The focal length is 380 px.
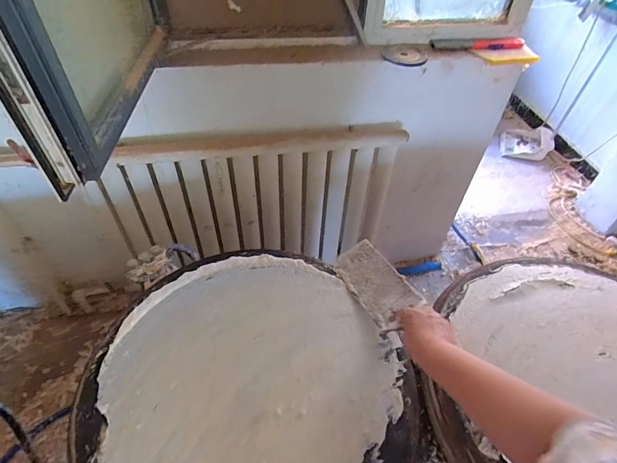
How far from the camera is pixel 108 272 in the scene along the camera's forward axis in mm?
1360

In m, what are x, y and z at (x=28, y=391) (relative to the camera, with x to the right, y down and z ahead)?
(-0.979, 0.558, 1.320)

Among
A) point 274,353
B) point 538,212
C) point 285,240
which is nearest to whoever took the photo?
point 274,353

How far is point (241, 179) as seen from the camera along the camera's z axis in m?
1.15

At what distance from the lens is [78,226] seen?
1.22 m

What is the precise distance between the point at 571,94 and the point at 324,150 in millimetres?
1608

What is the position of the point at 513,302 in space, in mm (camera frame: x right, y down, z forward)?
(404, 141, 743)

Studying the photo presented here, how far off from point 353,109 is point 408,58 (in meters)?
0.19

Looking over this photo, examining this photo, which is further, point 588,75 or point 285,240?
point 588,75

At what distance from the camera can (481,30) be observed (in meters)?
1.04

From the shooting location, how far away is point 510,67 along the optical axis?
1.02m

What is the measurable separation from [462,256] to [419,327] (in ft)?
4.00

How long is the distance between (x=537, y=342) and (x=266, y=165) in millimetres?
810

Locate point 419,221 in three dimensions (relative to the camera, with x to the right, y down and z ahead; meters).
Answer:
(0.452, -0.043, 1.539)

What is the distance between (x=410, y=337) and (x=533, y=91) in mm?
2077

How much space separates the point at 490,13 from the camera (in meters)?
1.02

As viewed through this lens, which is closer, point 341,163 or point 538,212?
point 341,163

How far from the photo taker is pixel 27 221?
1199 mm

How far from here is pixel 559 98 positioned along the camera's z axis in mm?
2007

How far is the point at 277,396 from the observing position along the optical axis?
640mm

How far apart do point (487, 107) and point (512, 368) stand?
0.81m

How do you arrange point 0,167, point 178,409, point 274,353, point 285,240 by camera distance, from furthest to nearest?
1. point 285,240
2. point 0,167
3. point 274,353
4. point 178,409
